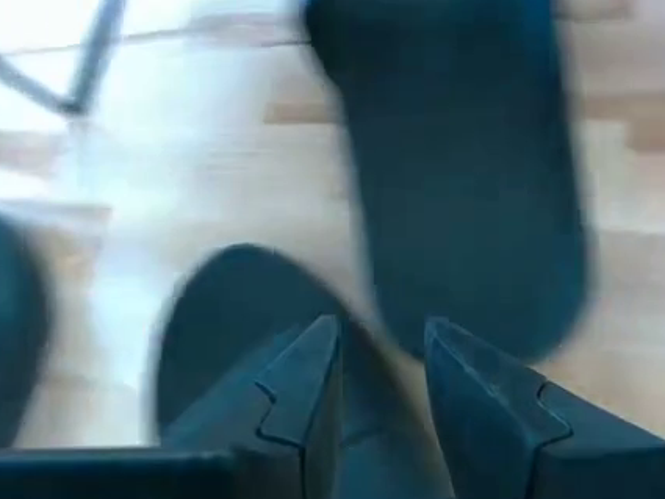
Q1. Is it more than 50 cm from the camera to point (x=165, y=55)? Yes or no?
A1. No.

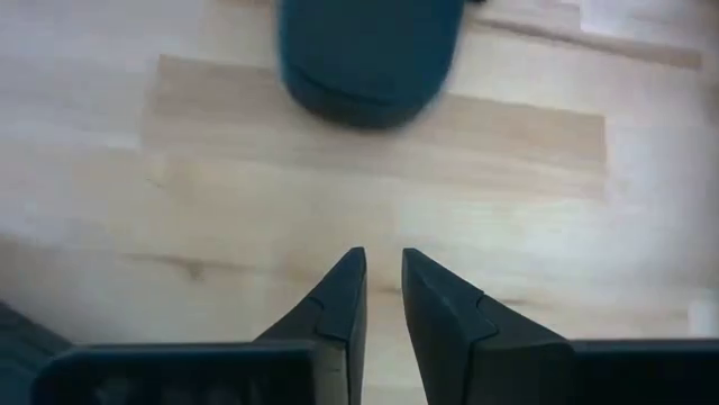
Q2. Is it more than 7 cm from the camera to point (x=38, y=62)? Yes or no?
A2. Yes.

